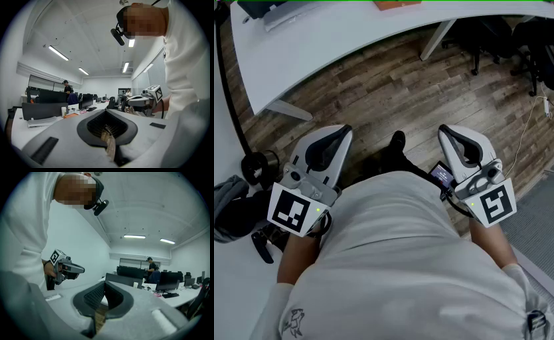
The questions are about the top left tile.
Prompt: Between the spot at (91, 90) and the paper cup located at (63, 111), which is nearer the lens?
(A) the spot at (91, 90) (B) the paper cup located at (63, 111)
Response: B

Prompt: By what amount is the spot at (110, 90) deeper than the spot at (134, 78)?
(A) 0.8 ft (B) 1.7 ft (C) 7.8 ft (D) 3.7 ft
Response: D

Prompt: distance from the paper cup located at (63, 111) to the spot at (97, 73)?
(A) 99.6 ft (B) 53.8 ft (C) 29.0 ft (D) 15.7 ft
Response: D

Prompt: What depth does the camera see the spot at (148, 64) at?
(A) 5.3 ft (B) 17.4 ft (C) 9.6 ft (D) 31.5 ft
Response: A

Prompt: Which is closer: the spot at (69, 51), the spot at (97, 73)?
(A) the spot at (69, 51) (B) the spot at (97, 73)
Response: A

